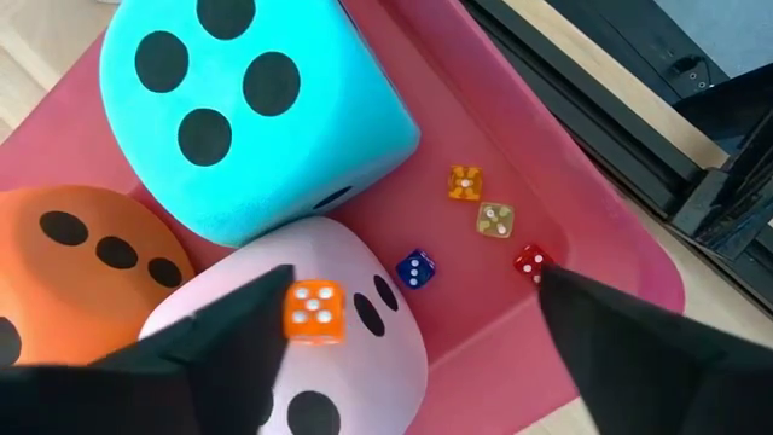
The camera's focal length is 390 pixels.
<question>Does the tray at (532, 157) sit right of your fingertips? (Y/N)</question>
<answer>Y</answer>
<question>If a person carried the cyan die at (242, 109) to the tray at (532, 157), would they be moving it farther from the camera or closer to the camera?</question>
<answer>farther</answer>
<question>Looking at the picture, is the cyan die at (242, 109) down or up from the pink die at (350, 361)? Just say which.</question>
<answer>up</answer>
<question>Across the image, toward the tray at (532, 157), which way does the pink die at (350, 361) need to go? Left or right?</question>
<answer>right</answer>
<question>In terms of the image's left and right, which way does the tray at (532, 157) go to reach the cyan die at (242, 109)?</question>
<answer>left</answer>
